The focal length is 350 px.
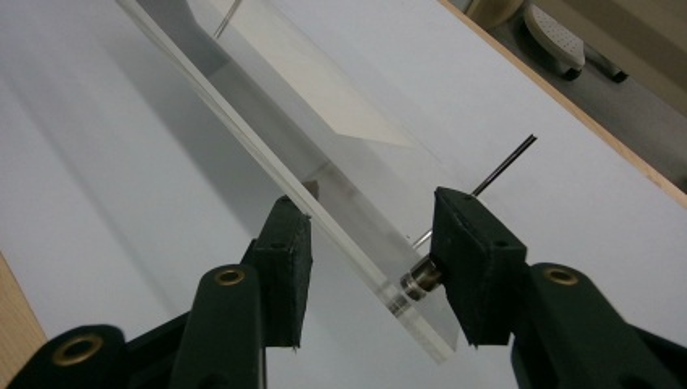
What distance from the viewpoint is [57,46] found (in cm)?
26.7

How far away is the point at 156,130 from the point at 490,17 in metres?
1.72

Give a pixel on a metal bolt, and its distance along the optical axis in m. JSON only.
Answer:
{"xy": [417, 281], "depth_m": 0.093}

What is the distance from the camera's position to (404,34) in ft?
1.30

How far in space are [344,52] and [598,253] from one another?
29.8cm

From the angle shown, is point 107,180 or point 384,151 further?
point 384,151

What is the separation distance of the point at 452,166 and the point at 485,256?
251 mm

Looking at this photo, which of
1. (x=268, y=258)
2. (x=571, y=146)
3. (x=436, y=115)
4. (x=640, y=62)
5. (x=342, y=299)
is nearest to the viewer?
(x=268, y=258)

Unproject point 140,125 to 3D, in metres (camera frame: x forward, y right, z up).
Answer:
(0.251, -0.145, 0.049)

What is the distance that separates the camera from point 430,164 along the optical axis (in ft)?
1.00

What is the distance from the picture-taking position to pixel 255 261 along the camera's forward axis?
74 mm

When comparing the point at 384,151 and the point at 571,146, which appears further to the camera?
the point at 571,146

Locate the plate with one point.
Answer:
(268, 138)

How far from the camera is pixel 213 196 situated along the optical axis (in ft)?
0.78

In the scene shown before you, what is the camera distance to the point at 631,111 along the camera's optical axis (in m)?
1.63

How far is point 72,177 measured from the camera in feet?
0.72

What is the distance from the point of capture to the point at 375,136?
303 millimetres

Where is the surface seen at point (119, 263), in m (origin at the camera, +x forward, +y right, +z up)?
(0.204, -0.130, -0.040)

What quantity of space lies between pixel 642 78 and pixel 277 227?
1485 millimetres
